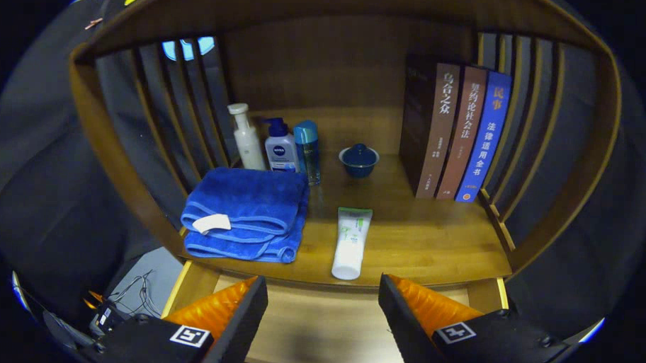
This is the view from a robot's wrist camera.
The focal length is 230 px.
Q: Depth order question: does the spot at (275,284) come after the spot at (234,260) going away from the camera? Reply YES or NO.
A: YES
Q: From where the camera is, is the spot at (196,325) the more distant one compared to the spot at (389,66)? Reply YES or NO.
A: NO
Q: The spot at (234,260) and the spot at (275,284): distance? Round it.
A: around 11 cm
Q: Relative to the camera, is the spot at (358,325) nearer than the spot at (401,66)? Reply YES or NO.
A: YES
